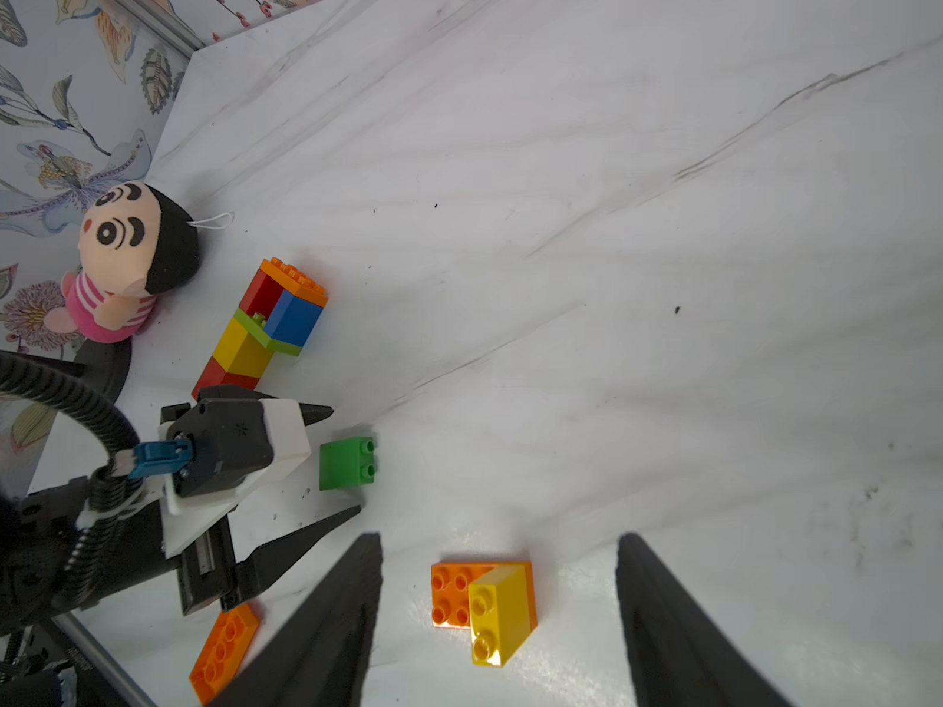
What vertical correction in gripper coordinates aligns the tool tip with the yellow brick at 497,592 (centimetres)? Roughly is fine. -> Move 10 centimetres down.
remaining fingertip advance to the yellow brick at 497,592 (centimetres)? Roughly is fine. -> 6 centimetres forward.
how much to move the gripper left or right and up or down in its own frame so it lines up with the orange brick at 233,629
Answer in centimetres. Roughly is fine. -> Shift 20 centimetres left and 23 centimetres down.
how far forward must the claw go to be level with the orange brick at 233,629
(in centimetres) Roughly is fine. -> Something like 11 centimetres.
